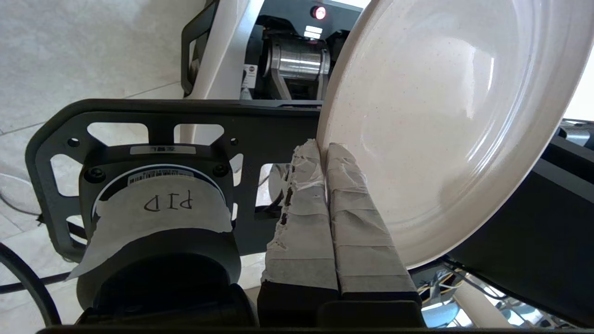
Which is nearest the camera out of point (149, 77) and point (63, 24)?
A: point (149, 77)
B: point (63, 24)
B
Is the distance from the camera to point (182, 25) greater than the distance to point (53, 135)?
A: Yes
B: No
A
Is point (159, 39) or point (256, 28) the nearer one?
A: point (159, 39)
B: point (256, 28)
B
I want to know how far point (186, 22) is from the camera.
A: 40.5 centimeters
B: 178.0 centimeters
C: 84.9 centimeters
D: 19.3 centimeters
C
